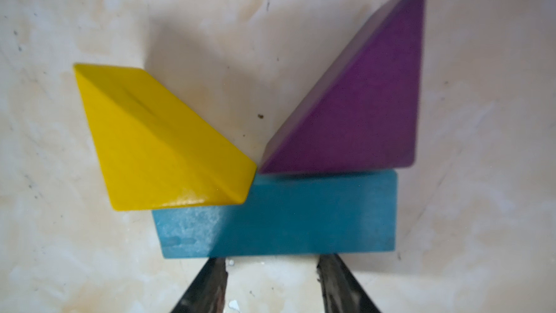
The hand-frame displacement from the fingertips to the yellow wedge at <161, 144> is 32 millimeters left, 61 millimeters up and 10 millimeters back.
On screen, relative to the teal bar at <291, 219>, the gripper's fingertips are lower.
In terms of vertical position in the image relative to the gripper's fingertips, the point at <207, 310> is further down.
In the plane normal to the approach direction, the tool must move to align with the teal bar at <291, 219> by 6 millimeters right and 31 millimeters up.
